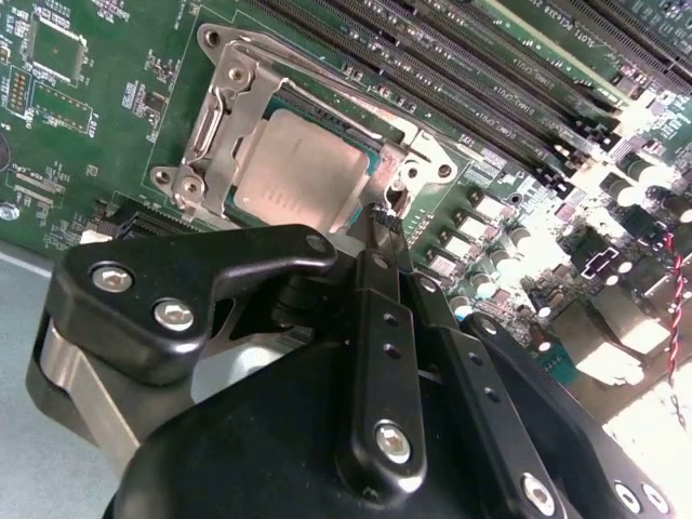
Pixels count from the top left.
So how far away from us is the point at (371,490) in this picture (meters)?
Somewhere near 0.061 m.
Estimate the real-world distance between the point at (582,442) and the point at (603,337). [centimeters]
Roughly 10.5 cm.
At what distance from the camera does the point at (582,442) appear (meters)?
Approximately 0.089 m.
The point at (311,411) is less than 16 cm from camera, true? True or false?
true
